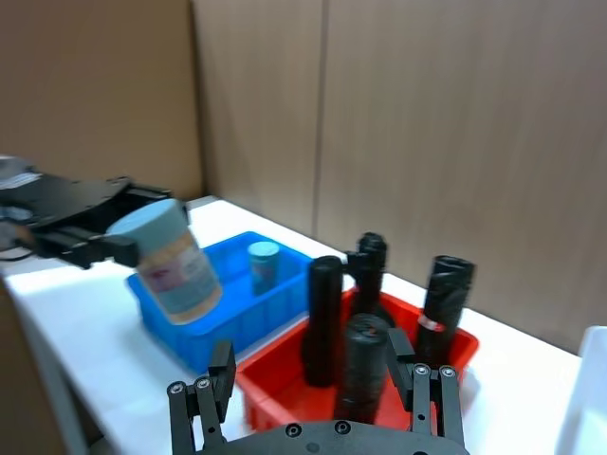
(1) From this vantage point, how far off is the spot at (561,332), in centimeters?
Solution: about 52.7 centimeters
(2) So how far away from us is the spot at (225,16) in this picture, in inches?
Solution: about 30.8 inches
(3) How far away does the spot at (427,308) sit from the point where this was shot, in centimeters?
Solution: about 42.3 centimeters
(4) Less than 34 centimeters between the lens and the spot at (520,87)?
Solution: no
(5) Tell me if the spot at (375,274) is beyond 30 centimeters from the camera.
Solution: yes
